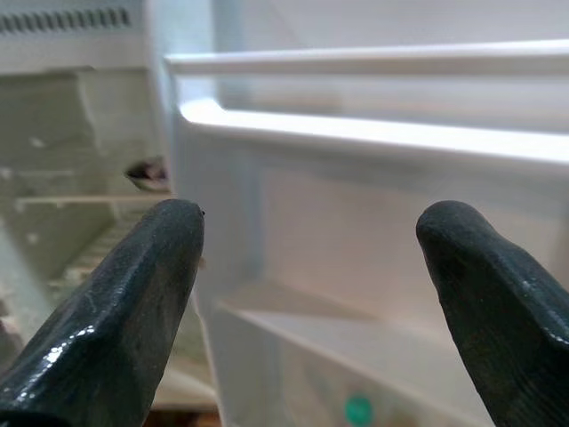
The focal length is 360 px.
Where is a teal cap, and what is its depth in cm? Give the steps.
Pixel: (357, 408)
Edge pixels: (344, 410), (372, 410)
Apparent span = 372 - 344 = 28 px
Real span ≈ 3.2 cm
Depth = focal length × real span / apparent span = 360 × 3.2 / 28 = 41.1 cm
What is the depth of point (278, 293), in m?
0.400
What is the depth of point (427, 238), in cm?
9.6
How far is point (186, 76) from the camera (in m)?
0.290
